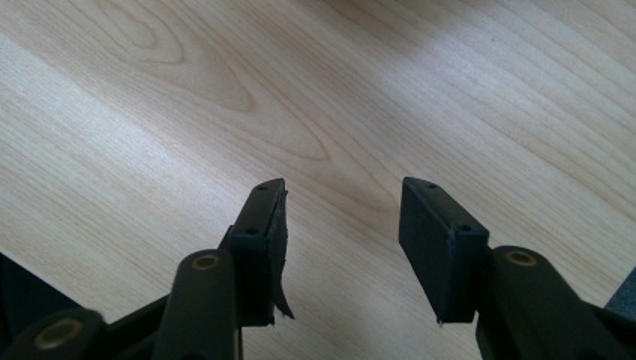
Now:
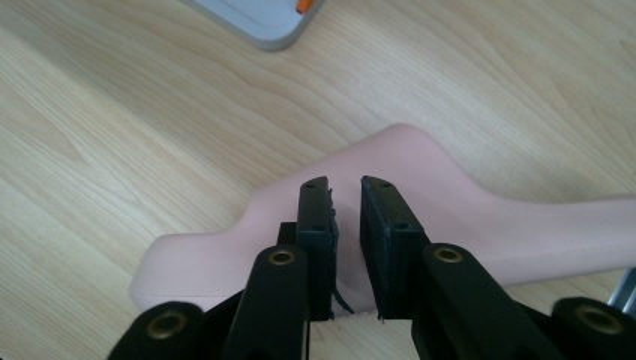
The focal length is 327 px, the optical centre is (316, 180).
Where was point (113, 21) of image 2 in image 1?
out of view
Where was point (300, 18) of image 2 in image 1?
out of view
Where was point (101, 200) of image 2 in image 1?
out of view
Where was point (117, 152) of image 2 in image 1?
out of view
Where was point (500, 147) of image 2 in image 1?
out of view
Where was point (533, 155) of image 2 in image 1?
out of view
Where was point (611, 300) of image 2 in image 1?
out of view
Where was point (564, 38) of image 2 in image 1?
out of view
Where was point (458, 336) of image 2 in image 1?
on the gripper
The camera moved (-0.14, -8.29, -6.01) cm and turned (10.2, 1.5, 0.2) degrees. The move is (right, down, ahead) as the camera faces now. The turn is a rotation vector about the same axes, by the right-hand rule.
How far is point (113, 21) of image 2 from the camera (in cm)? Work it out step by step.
In image 1: out of view, so can't triangulate
Estimated depth ≈ 22.3 cm
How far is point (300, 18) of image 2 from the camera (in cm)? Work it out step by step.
In image 1: out of view, so can't triangulate
Estimated depth ≈ 21.2 cm
